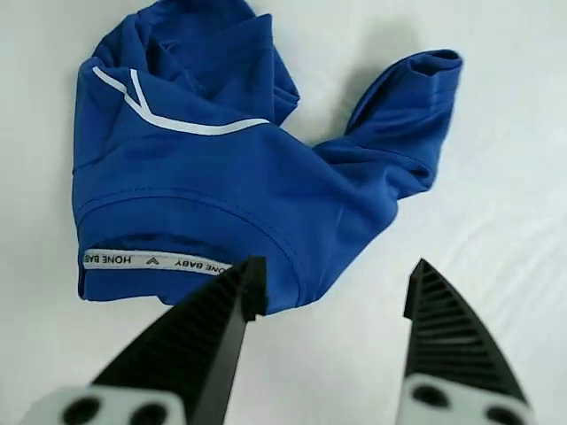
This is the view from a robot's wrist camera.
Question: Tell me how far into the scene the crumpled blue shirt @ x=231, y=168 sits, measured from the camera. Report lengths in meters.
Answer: Close to 0.187 meters.

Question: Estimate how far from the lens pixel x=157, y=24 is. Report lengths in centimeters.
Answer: Pixel x=157, y=24 sits about 20.6 centimeters away.

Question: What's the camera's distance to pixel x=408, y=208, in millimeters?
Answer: 215 millimeters, roughly.

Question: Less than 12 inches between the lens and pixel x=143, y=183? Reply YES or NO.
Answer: YES

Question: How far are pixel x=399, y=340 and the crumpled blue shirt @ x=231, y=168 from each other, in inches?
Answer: Approximately 5.3 inches.

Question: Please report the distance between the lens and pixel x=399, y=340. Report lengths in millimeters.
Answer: The camera is 226 millimeters from pixel x=399, y=340.

